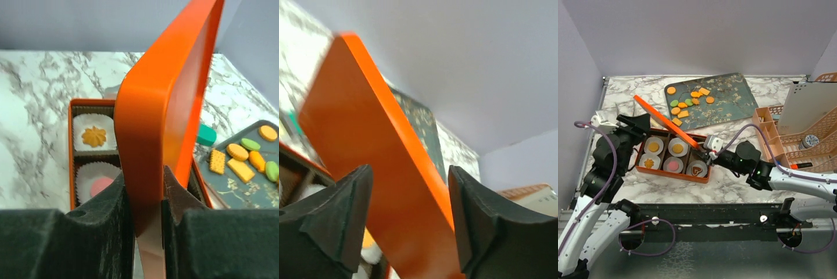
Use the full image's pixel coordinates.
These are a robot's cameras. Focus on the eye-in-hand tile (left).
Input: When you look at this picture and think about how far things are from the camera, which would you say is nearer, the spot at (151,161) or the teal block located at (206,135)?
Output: spot at (151,161)
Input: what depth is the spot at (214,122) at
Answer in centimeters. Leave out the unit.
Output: 54
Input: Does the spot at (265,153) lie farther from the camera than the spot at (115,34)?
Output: nope
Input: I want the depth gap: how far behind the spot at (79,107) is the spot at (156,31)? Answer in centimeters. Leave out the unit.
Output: 26
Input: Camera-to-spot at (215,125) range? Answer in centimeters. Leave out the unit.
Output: 54
